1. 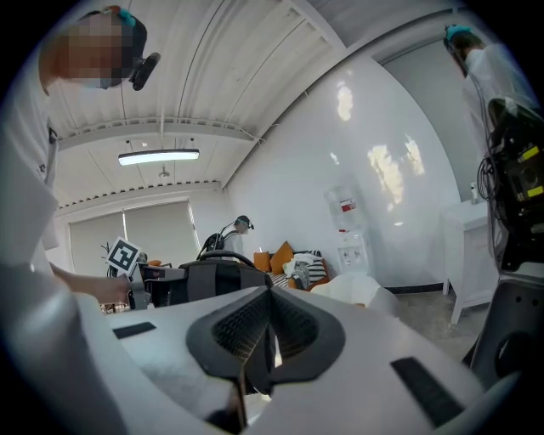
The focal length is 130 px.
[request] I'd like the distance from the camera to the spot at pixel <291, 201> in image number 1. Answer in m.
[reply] It's about 1.89m away.
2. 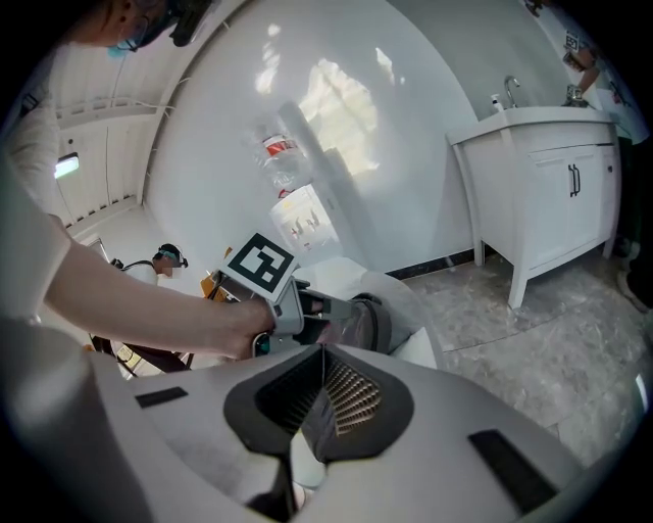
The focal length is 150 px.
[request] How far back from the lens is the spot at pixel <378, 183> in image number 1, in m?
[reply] The spot at pixel <378, 183> in image number 1 sits about 1.00m away.
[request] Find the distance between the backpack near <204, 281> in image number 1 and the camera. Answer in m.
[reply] I'd estimate 0.28m.
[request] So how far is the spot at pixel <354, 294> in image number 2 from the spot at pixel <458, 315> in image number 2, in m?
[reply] approx 0.58m
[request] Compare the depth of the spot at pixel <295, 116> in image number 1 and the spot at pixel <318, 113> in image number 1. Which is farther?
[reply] That's the spot at pixel <295, 116> in image number 1.
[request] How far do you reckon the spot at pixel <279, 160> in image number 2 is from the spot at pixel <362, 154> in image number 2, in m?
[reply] 0.46m
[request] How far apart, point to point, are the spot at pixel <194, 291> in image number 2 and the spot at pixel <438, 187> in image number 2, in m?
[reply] Just about 3.77m.
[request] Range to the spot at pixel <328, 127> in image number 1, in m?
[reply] 1.23m or so.
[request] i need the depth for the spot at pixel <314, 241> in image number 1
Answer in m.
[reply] Roughly 1.71m.
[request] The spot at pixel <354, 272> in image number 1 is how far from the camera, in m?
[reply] It's about 1.06m away.
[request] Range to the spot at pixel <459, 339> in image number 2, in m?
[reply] I'd estimate 0.52m.
